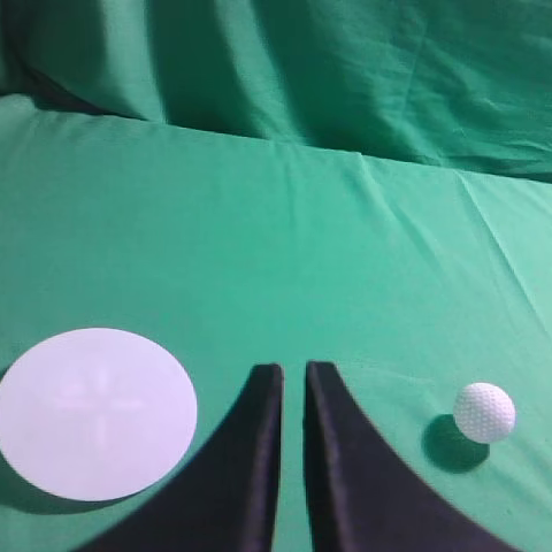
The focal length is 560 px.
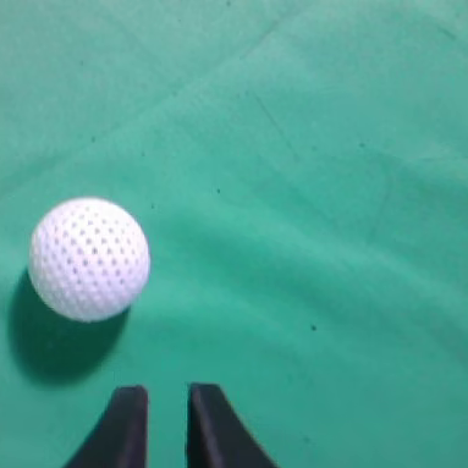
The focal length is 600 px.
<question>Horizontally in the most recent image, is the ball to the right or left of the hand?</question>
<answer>Left.</answer>
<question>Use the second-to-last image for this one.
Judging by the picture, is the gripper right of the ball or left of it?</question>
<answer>Left.</answer>
